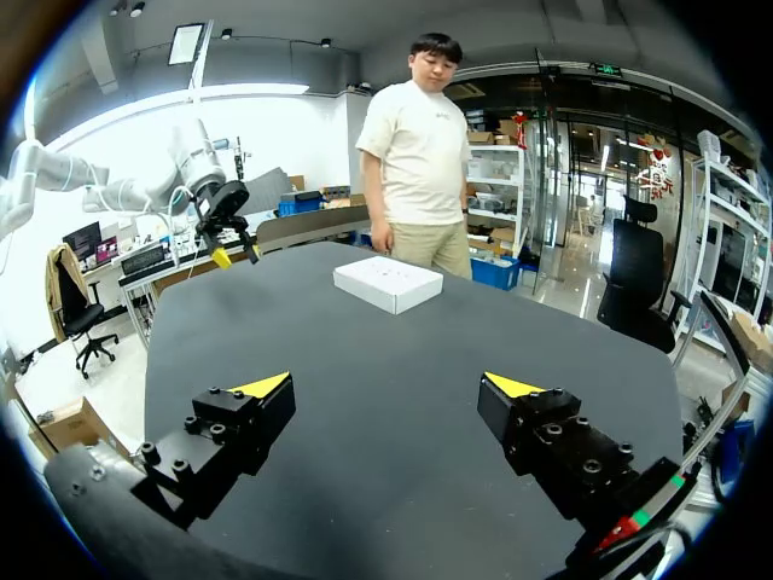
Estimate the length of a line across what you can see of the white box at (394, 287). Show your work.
True size ≈ 22.5 cm
Opposite edges: (333, 269), (431, 298)
Size in the image = √((431 − 333)² + (298 − 269)²) = 102 px
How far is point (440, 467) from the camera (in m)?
0.185
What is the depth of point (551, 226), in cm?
218.1
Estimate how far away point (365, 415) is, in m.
0.247
